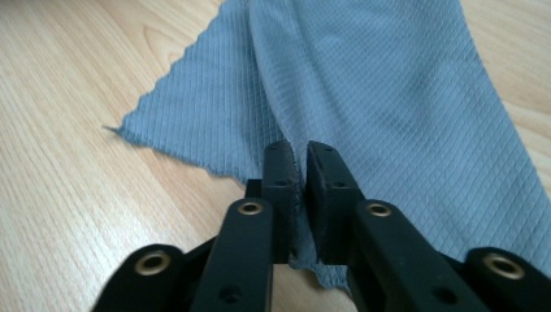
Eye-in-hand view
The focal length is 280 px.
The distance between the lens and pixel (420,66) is 14.1 centimetres.
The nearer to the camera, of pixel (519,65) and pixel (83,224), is pixel (83,224).
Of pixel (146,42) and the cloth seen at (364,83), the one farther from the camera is pixel (146,42).
